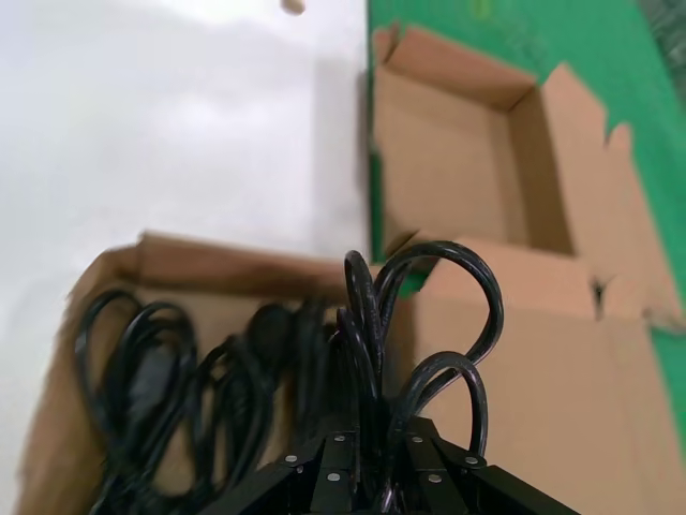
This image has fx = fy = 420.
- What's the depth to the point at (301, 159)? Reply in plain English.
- That's 0.388m.
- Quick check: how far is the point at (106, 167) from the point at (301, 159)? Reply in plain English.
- I'd say 0.160m.
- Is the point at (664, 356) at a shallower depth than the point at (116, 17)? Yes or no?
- no
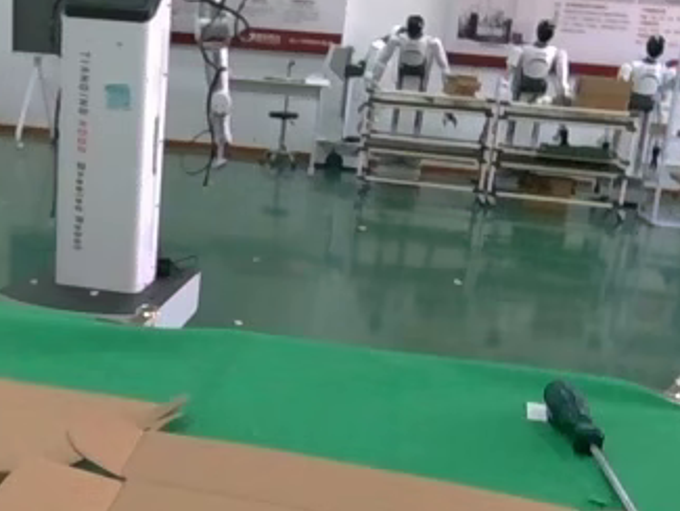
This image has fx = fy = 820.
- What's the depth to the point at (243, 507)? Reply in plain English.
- That's 0.458m.
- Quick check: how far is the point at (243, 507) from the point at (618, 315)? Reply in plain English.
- I'd say 3.726m.
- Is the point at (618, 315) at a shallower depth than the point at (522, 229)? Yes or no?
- yes
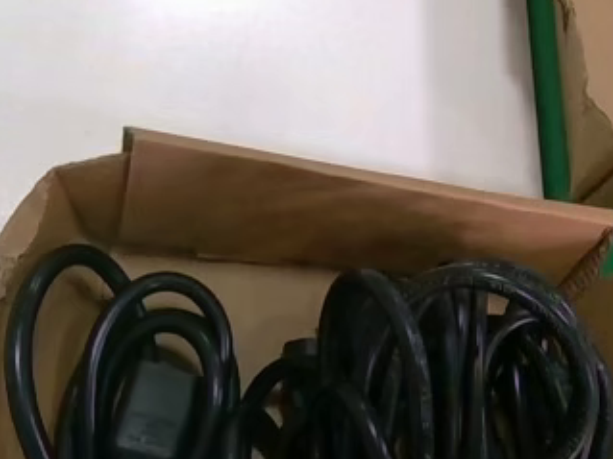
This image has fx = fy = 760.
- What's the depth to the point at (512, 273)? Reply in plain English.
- That's 0.232m.
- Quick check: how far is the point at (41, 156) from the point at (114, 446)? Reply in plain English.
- I'd say 0.121m.
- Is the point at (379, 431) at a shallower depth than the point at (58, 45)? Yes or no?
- yes
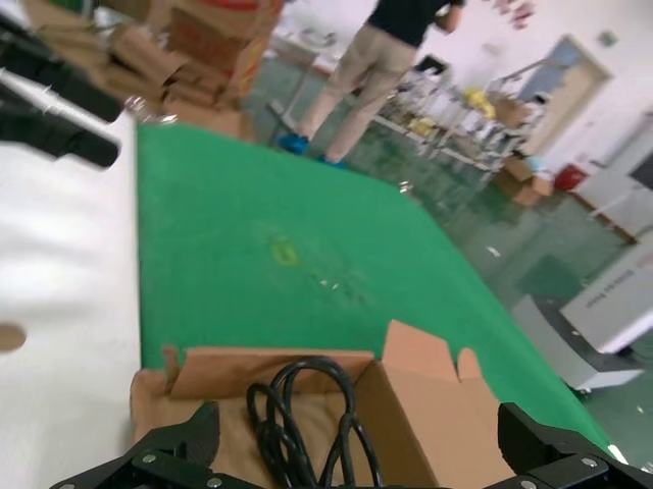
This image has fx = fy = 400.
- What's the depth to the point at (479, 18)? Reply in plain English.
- That's 4.631m.
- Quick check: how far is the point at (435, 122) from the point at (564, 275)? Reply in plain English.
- I'd say 2.131m.
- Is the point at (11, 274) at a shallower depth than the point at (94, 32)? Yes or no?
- yes
